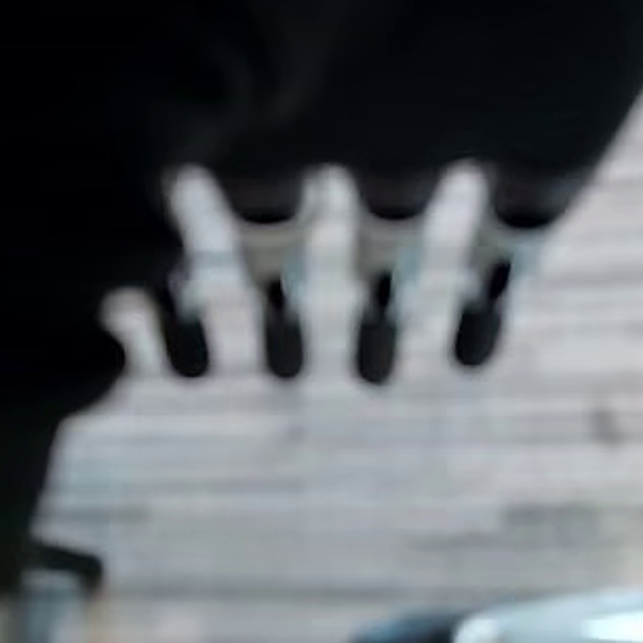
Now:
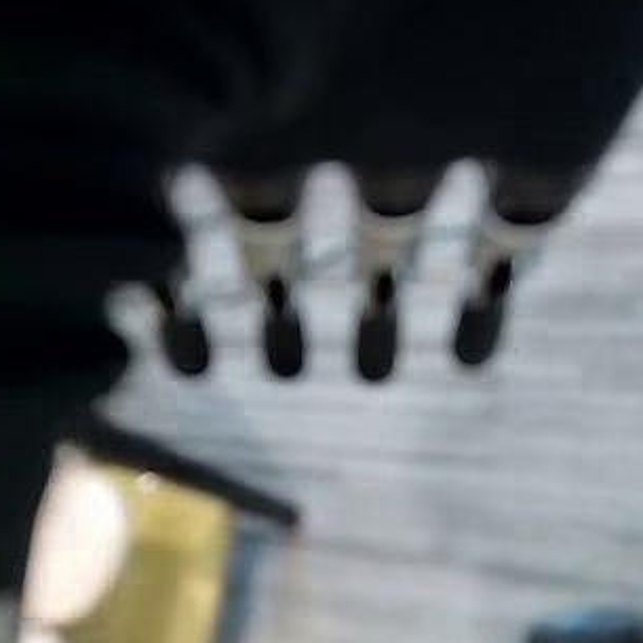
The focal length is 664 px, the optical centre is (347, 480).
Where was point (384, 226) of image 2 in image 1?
on the gripper
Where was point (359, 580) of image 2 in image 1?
[171, 624]
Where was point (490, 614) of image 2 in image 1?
[308, 637]
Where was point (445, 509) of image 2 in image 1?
[255, 537]
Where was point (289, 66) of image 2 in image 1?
on the gripper
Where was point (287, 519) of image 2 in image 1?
[90, 570]
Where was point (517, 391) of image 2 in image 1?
[317, 410]
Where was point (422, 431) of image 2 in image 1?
[224, 459]
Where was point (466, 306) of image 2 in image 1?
on the gripper
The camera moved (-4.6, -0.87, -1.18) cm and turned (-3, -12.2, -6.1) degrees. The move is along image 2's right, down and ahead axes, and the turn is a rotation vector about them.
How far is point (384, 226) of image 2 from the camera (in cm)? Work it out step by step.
Match in image 1: it moves with the camera, so can't triangulate
Depth by eye ≈ 12.9 cm
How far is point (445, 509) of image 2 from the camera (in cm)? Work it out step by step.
Match in image 1: (255, 537)
Lens distortion: small
Corrected for the turn = (255, 537) rotated by (3, 12.2, 6.1) degrees = (393, 499)
Shift in x = 393 − 445 = -52 px
Pixels from centre = 393 − 347 = 46 px
Depth = (focal length × move right − pixels from centre × move ahead) / shift = (664 × (-4.6) − 46 × (-1.18)) / (-52) = (-3054.4 − (-54.28)) / (-52) = -3000.12 / (-52) = 57.7 cm
